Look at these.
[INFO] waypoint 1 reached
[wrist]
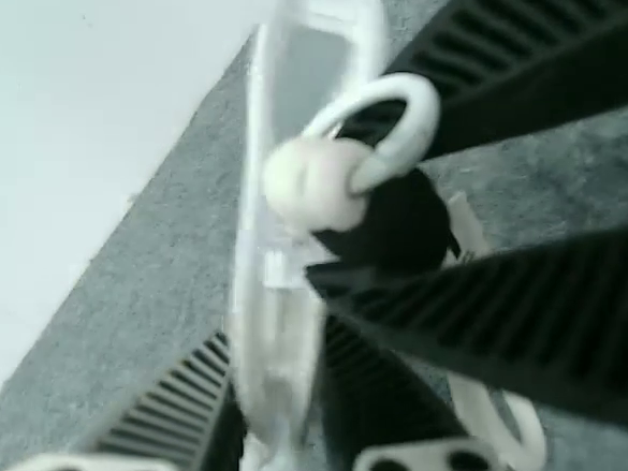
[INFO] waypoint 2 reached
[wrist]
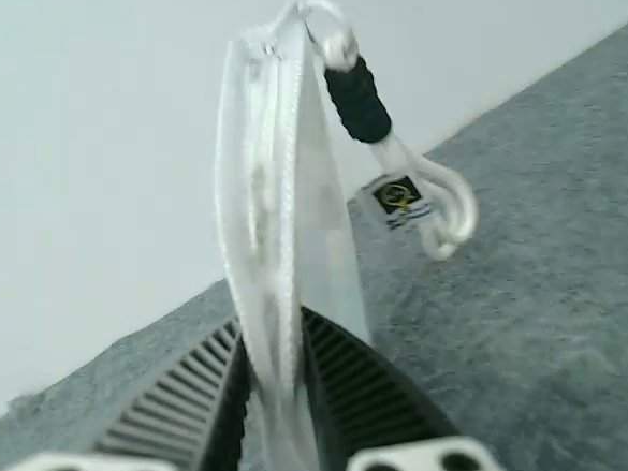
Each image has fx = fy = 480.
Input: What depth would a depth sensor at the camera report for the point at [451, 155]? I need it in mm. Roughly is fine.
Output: 411
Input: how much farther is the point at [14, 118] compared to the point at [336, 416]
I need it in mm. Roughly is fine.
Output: 288
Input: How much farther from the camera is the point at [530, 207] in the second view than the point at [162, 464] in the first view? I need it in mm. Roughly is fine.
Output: 255
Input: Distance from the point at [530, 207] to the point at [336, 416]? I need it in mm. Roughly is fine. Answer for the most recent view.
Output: 282
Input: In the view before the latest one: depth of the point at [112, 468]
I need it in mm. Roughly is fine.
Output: 71
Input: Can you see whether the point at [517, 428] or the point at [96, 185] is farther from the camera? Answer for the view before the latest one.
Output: point at [96, 185]
